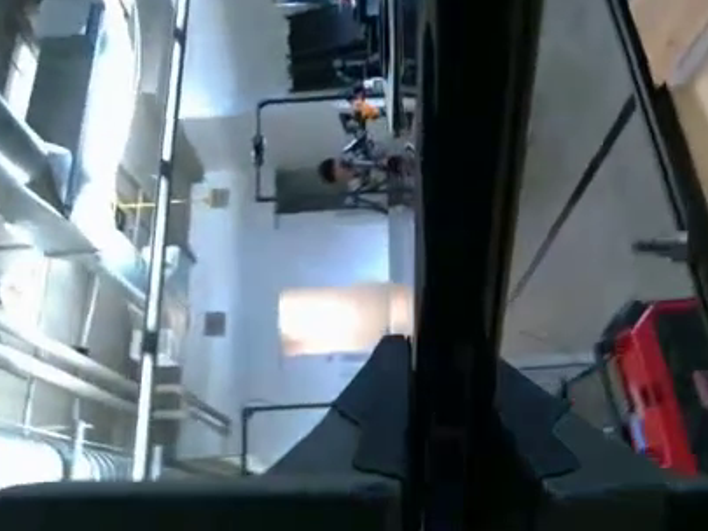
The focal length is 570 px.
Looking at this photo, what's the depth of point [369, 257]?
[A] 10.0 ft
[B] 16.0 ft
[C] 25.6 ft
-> B
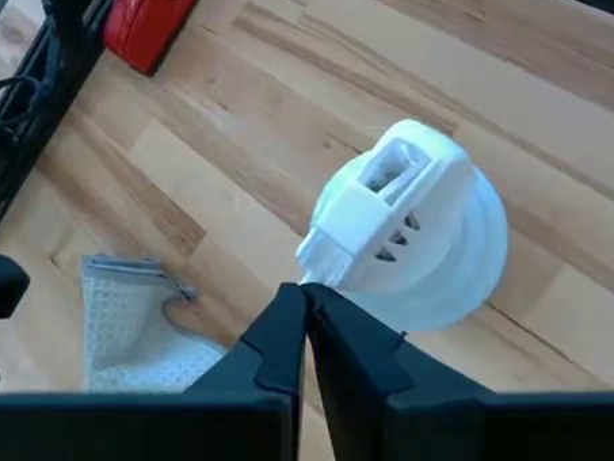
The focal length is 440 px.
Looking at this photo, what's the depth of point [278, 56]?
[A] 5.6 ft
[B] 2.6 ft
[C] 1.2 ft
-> C
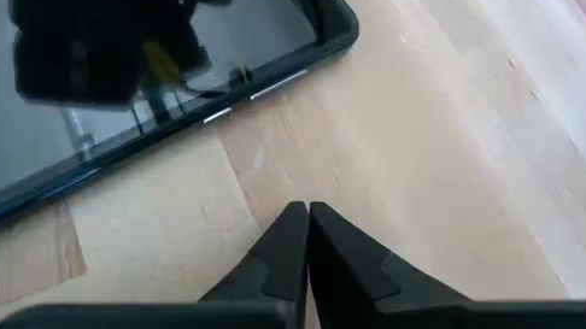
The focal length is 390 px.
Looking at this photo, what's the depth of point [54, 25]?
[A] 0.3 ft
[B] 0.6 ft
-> A
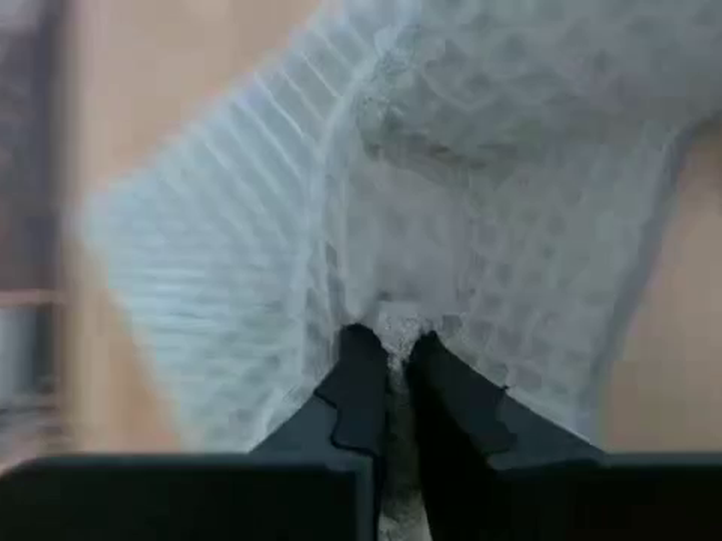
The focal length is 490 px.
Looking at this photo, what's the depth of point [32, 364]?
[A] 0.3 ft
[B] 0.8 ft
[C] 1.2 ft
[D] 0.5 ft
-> D
